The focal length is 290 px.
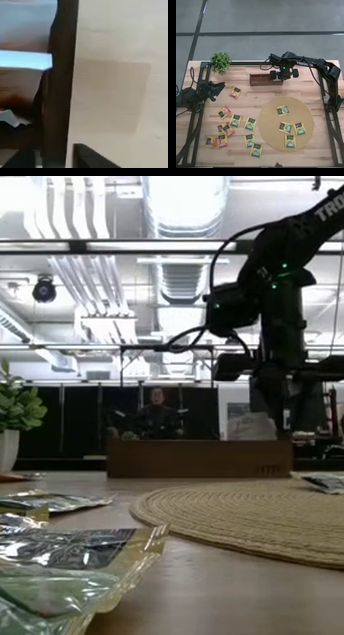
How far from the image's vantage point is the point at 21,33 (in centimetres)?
9.4

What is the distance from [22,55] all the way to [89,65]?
7.9cm

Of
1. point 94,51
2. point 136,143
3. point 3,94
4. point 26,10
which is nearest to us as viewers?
point 26,10

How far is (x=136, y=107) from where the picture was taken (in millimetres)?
182

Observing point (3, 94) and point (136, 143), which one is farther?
point (136, 143)

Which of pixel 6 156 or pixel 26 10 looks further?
pixel 6 156

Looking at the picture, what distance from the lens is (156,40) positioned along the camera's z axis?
0.562 feet

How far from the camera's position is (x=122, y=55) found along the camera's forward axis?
0.555ft

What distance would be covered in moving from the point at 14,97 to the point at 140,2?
3.51 inches

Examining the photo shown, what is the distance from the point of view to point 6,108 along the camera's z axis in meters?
0.116

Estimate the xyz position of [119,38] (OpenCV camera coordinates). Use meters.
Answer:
(0.018, -0.024, 0.166)

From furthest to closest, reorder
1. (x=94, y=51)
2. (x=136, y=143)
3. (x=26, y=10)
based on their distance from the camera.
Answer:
(x=136, y=143)
(x=94, y=51)
(x=26, y=10)

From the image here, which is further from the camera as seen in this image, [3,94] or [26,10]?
[3,94]

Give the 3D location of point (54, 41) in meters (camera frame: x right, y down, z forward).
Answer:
(-0.010, -0.015, 0.100)

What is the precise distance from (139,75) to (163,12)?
3.5cm

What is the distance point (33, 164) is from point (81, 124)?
95 millimetres

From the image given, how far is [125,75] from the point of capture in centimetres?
17.3

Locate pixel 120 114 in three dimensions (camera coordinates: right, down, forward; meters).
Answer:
(0.021, 0.019, 0.181)

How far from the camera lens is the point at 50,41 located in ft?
0.326

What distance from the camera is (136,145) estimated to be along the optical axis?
19.1cm

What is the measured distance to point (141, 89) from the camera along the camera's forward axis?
7.05 inches

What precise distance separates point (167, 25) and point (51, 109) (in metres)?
0.092

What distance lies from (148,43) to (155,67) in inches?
0.61
